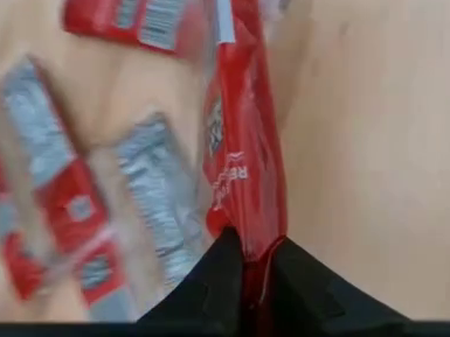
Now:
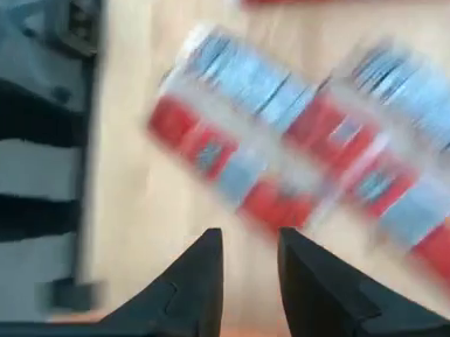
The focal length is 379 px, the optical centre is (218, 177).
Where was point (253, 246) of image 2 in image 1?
[11, 287]
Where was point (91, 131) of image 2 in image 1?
out of view
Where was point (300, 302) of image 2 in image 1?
on the gripper
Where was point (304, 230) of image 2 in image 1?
[47, 288]
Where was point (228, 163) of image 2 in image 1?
out of view
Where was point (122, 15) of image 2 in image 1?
out of view
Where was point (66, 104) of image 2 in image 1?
out of view
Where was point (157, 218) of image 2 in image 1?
out of view
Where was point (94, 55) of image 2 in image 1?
out of view
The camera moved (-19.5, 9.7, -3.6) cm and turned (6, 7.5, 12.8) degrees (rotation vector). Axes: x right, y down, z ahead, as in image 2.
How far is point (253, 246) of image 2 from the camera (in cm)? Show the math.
Match in image 1: (11, 287)
Lens distortion: small
Without the rotation = (11, 287) rotated by (-6, -7.5, -12.8) degrees = (-31, 398)
Disparity in x = -31 - 253 = -284 px
Pixels from centre = -31 - 218 = -249 px
Depth = (focal length × move right - pixels from centre × move ahead) / disparity = (379 × (-19.5) - (-249) × (-3.6)) / (-284) = (-7390.5 - 896.4) / (-284) = -8286.9 / (-284) = 29.2 cm
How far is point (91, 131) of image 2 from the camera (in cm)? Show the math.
Match in image 1: out of view, so can't triangulate
Depth by eye ≈ 35.9 cm
